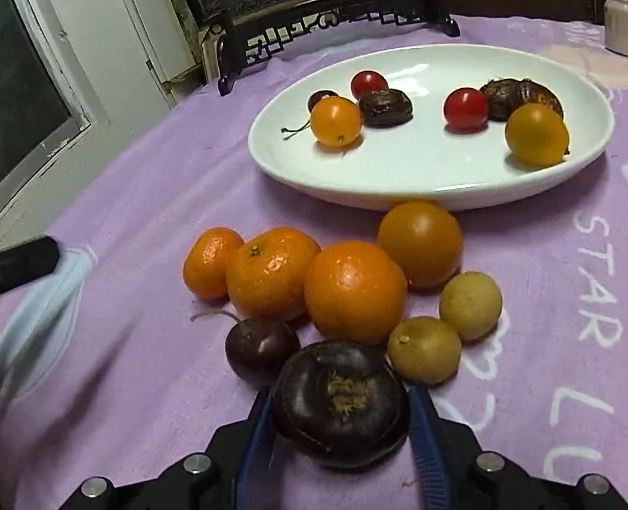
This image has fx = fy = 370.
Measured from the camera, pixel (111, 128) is 121 cm away.
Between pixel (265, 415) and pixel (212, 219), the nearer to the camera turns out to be pixel (265, 415).
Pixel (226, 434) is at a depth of 9 cm.
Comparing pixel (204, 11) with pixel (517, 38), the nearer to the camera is pixel (517, 38).
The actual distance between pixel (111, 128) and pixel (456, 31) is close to 125 cm.
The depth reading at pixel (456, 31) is 47 cm.
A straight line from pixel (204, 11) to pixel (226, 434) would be 64 cm long.
